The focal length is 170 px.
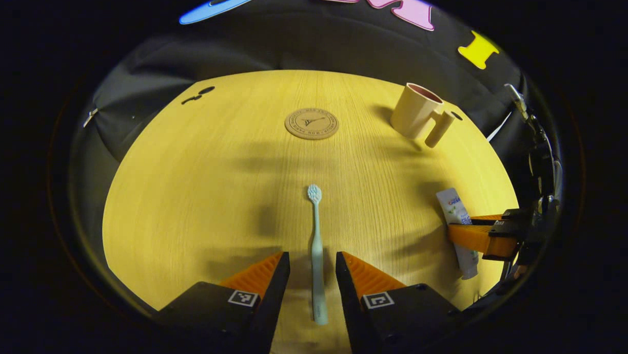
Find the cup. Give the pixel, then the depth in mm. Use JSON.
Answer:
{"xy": [415, 111], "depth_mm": 214}

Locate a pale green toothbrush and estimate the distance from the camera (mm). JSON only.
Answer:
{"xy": [316, 245], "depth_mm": 148}

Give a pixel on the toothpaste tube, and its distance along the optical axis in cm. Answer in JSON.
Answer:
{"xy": [454, 209], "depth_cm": 15.6}

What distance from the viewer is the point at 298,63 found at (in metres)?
0.398

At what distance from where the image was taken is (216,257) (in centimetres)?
13.4

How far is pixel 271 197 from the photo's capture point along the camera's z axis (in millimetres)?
182

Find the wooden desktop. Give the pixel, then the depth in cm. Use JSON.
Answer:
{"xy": [203, 188], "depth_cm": 17.9}

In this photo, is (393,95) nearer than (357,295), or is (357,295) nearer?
(357,295)

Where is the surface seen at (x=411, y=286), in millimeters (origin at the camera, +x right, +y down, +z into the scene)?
(60, 75, 65)

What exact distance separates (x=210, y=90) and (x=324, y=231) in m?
0.495

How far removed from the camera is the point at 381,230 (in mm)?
166

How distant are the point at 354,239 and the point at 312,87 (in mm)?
382

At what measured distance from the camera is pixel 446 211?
166 mm

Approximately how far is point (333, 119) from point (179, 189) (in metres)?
0.278

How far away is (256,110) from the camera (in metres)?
0.279

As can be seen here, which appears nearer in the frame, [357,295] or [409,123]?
[357,295]

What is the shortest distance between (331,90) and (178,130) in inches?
14.17

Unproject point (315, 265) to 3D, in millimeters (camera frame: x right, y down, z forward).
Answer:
(2, 96, 137)

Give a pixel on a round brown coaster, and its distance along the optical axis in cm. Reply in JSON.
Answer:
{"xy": [312, 124], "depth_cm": 25.9}

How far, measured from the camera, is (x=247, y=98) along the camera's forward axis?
30.5 cm

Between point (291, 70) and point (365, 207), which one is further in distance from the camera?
point (291, 70)

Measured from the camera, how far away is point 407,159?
0.233 metres
